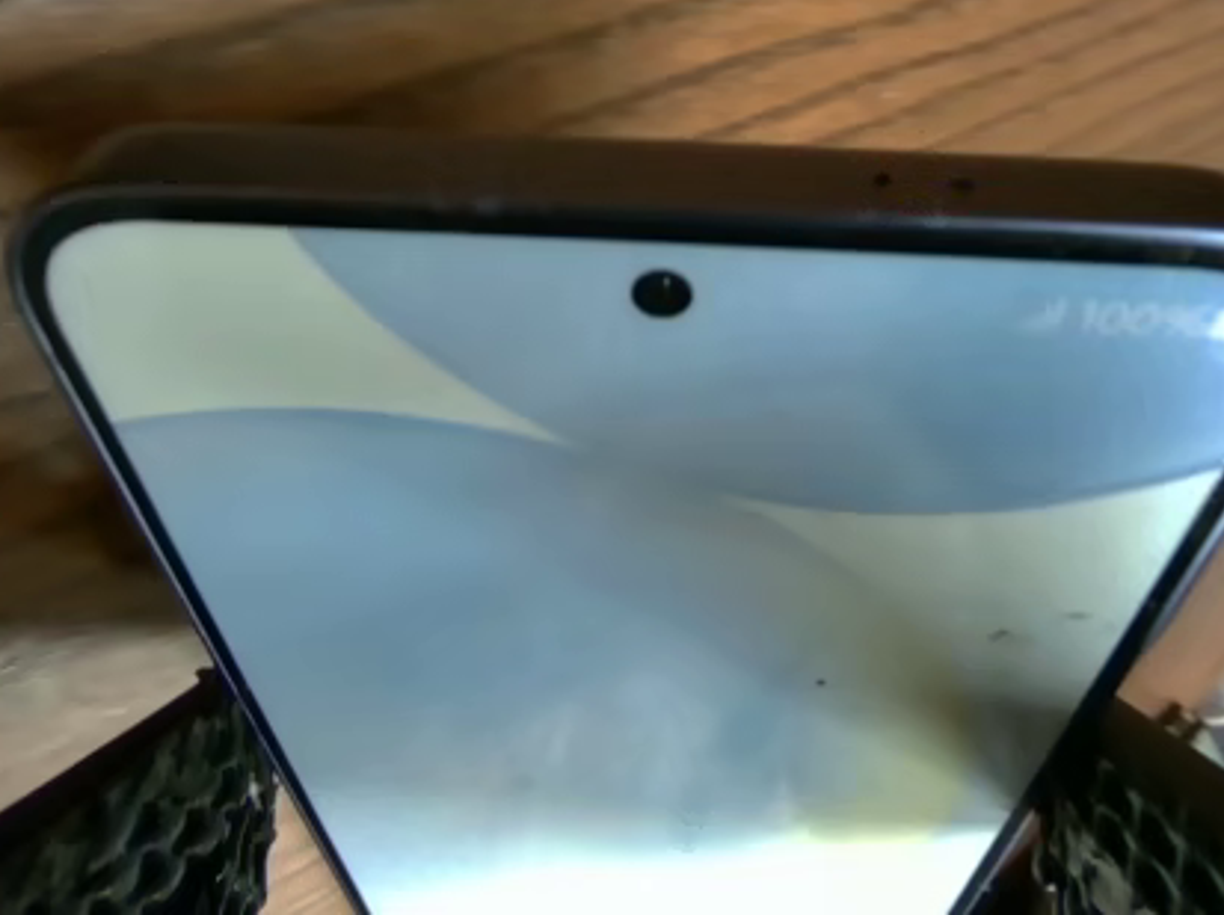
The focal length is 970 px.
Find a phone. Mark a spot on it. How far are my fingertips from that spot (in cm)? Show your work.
Where the fingertips would meet: at (659, 724), depth ≈ 9.5 cm
Phone: at (683, 466), depth ≈ 6.4 cm
Forward = object depth - fingertip depth = 6.4 - 9.5 = -3.1 cm
Right of the fingertips ≈ 0.2 cm
Down from the fingertips ≈ -2.8 cm
Distance = √(forward² + right² + down²) = √((-3.1)² + 0.2² + (-2.8)²) = 4.2 cm
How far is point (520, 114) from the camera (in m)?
0.10
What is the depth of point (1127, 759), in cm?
7.9
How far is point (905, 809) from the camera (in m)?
0.09
